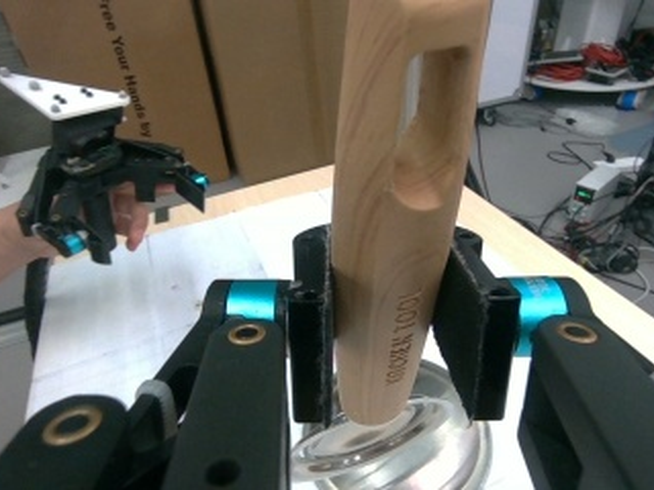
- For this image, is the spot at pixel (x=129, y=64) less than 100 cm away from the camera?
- no
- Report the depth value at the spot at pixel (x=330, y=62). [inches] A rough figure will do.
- approx. 75 in
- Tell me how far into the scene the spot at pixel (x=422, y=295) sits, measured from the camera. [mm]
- approx. 89 mm
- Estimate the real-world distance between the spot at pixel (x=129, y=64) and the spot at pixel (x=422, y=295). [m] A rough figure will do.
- approx. 1.91 m
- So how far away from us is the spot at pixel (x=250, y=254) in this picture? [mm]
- approx. 563 mm
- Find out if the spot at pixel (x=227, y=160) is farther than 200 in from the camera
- no
